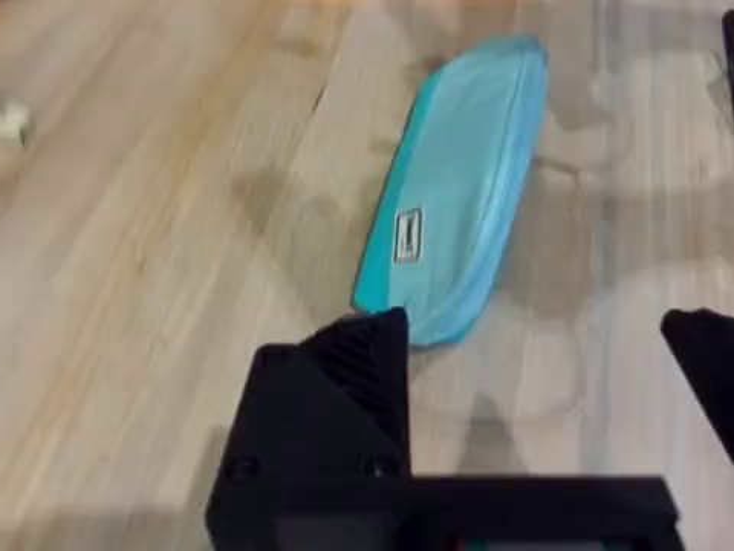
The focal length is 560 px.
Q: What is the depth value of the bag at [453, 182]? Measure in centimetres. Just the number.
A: 29.9
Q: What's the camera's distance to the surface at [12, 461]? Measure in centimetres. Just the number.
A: 27.0
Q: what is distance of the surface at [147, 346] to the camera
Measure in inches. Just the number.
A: 12.1
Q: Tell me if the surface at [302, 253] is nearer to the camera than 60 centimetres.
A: Yes.
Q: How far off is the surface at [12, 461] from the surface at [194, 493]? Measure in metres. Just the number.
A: 0.082
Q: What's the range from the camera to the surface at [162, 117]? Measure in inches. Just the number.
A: 14.7
